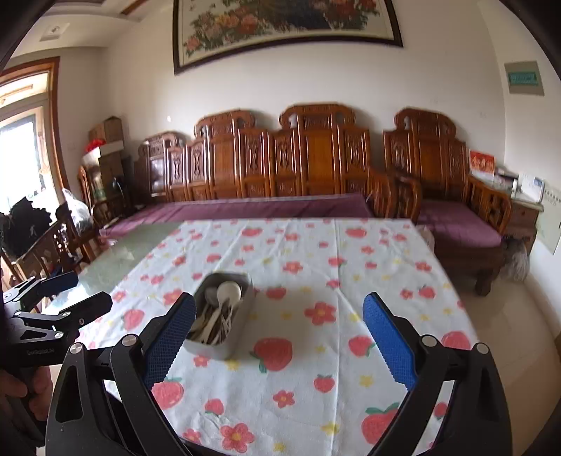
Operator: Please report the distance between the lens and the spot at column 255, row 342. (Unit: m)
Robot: about 0.385 m
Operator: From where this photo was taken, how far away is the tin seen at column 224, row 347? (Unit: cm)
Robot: about 33.5 cm
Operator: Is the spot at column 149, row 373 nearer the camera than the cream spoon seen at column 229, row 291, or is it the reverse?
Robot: the spot at column 149, row 373
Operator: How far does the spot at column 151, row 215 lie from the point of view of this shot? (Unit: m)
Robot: about 1.469 m
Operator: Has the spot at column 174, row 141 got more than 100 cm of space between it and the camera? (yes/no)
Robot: yes
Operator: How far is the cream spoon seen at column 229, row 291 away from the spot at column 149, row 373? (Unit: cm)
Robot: about 42.3 cm
